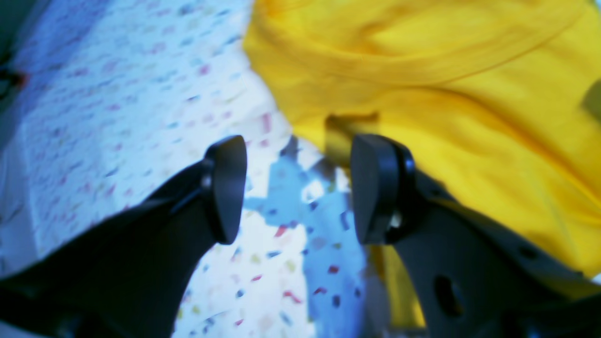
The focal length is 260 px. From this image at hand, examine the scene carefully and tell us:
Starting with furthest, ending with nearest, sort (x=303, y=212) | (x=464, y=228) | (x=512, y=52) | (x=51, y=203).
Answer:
(x=51, y=203) → (x=303, y=212) → (x=512, y=52) → (x=464, y=228)

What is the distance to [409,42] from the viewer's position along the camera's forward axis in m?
0.186

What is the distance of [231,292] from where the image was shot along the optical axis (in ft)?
0.858

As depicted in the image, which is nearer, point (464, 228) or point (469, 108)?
point (464, 228)

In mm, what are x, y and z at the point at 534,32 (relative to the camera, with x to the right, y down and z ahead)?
(144, -88, 158)

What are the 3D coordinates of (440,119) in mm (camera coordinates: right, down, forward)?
(98, -38, 184)

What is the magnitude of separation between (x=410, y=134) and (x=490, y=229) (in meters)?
0.143

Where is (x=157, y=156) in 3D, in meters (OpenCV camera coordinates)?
(-0.181, -0.018, 0.312)

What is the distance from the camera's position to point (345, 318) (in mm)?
212

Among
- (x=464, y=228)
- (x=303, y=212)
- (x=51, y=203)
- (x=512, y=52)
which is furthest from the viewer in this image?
(x=51, y=203)

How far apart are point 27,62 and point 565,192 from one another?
2.512ft

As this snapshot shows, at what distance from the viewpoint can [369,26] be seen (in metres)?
0.196

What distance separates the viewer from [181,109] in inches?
11.72

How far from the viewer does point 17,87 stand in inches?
18.50

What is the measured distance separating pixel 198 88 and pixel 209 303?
0.236 meters

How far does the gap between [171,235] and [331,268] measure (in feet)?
0.566

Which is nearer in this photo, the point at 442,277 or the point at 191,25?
the point at 442,277

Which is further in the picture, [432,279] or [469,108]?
[469,108]

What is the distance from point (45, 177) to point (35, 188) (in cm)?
3.9

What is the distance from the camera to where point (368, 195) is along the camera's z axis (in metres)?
0.090

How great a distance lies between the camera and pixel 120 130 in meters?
0.342

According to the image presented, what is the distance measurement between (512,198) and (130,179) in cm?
40.0

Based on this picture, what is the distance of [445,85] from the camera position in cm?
17.9
